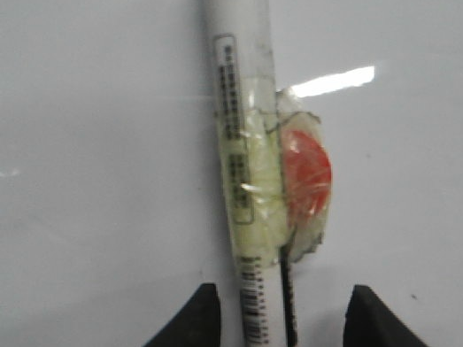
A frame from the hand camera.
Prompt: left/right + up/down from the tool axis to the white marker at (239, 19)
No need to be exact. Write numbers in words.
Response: left by one centimetre, up by seven centimetres

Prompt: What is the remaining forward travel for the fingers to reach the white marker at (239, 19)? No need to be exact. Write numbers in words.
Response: one centimetre

